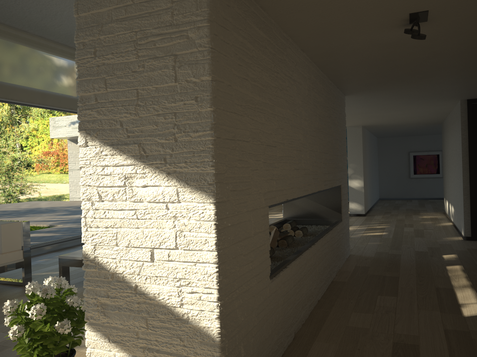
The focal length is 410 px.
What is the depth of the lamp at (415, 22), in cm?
247.4
